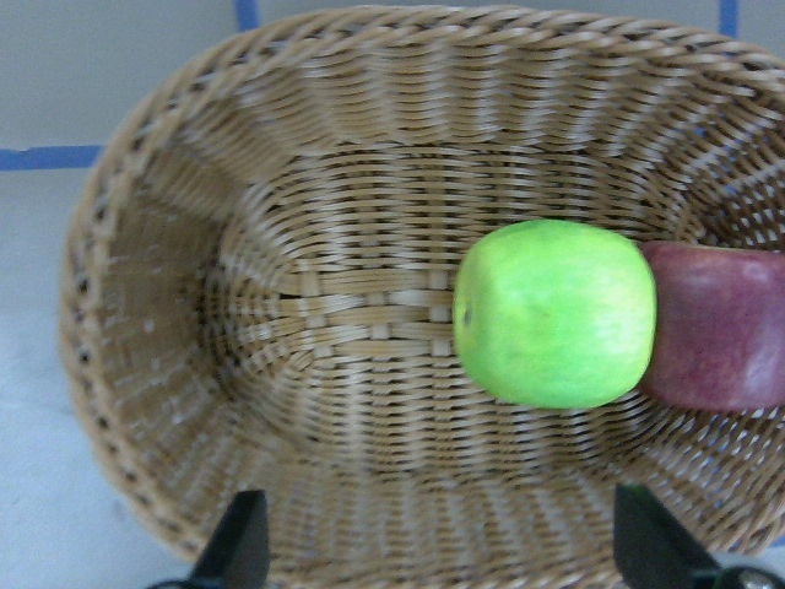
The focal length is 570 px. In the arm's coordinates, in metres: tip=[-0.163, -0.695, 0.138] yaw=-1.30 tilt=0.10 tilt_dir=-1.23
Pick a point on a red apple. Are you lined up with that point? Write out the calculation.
Red apple: pixel (718, 356)
Spot straight below the gripper: (393, 385)
Error right in the image: about 0.126 m
Error up in the image: about 0.022 m
Image right, in the arm's axes = (cos(yaw), sin(yaw)) = (cos(-1.30), sin(-1.30)) = (0.267, -0.964)
Image up, in the arm's axes = (-sin(yaw), cos(yaw)) = (0.964, 0.267)
Move = error right * image right + error up * image up = 0.126 * (0.267, -0.964) + 0.022 * (0.964, 0.267) = (0.055, -0.116) m
Goal = tip + move = (-0.163, -0.695) + (0.055, -0.116) = (-0.108, -0.811) m
Length of the move = sqrt(0.055^2 + (-0.116)^2) = 0.128 m
Lined up (within 0.02 m)? 0.128 >= 0.02, so no
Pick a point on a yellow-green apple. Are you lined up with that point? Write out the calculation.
Yellow-green apple: pixel (555, 303)
Spot straight below the gripper: (393, 385)
Error right in the image: about 0.054 m
Error up in the image: about 0.047 m
Image right, in the arm's axes = (cos(yaw), sin(yaw)) = (cos(-1.30), sin(-1.30)) = (0.267, -0.964)
Image up, in the arm's axes = (-sin(yaw), cos(yaw)) = (0.964, 0.267)
Move = error right * image right + error up * image up = 0.054 * (0.267, -0.964) + 0.047 * (0.964, 0.267) = (0.060, -0.040) m
Goal = tip + move = (-0.163, -0.695) + (0.060, -0.040) = (-0.103, -0.735) m
Length of the move = sqrt(0.060^2 + (-0.040)^2) = 0.072 m
Lined up (within 0.02 m)? 0.072 >= 0.02, so no
